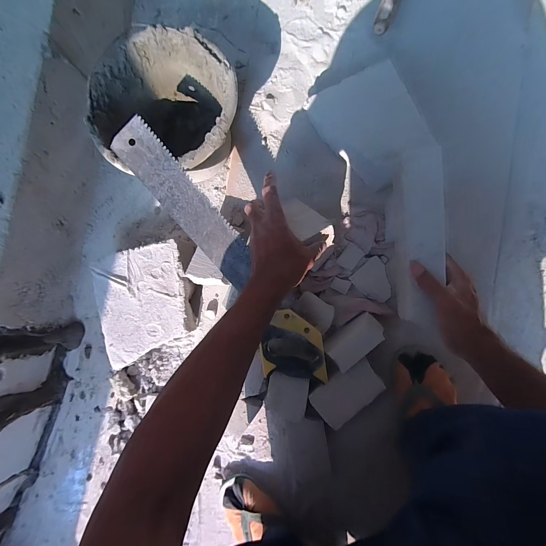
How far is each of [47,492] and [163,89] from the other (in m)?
0.929

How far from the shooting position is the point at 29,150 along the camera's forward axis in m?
0.481

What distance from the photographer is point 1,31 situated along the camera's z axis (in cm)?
49.3

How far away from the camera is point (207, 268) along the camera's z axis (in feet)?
1.617

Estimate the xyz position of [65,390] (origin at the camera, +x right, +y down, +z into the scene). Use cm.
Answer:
(-48.0, 27.2, 61.1)

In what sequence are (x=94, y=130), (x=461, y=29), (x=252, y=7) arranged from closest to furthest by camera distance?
(x=94, y=130) < (x=461, y=29) < (x=252, y=7)

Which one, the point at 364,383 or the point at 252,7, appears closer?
the point at 364,383

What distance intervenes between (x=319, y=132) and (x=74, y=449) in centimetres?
88.4

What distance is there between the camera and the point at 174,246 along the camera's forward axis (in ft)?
1.684

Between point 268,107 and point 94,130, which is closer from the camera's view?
point 94,130

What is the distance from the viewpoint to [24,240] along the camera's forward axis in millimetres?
496

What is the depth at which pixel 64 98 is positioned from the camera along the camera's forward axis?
0.522m

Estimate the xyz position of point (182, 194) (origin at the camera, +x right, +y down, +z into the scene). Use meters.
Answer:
(-0.149, -0.129, 0.434)

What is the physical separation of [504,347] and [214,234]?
0.428 m

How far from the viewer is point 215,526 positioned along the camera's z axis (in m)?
0.539

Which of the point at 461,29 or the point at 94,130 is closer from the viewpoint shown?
the point at 94,130

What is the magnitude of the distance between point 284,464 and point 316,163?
610 mm

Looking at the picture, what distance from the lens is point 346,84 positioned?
48.6 cm

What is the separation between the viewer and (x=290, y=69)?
561 millimetres

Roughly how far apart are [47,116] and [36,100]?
0.092ft

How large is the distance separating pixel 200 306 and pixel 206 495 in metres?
0.389

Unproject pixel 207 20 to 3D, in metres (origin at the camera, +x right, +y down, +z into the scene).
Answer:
(-0.150, -0.580, 0.608)

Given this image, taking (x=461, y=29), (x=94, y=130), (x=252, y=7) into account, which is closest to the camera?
(x=94, y=130)
